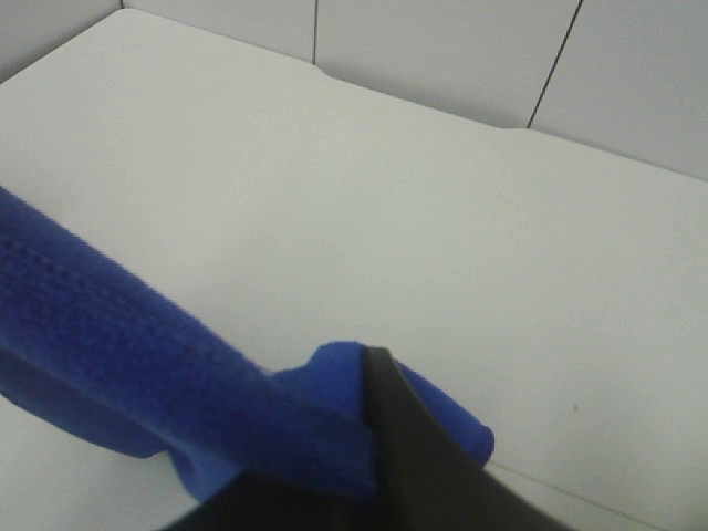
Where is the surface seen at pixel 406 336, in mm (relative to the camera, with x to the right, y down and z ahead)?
(41, 71, 432)

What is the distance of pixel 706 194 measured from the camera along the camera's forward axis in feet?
1.90

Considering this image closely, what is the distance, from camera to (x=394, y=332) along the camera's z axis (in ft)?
1.42

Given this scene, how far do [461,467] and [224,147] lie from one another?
52.2cm

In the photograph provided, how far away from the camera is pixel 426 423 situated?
0.09 metres

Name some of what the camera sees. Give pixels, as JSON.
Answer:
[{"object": "towel", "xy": [134, 366]}]

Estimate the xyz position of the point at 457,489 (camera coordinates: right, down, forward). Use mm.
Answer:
(13, 30, 68)

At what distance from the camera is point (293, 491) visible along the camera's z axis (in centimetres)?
6.8

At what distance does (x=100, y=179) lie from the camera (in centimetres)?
51.5

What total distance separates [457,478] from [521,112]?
0.62m

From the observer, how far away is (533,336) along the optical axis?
44.2 centimetres

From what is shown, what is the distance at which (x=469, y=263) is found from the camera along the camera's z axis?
19.18 inches

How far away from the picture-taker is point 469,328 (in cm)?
44.2
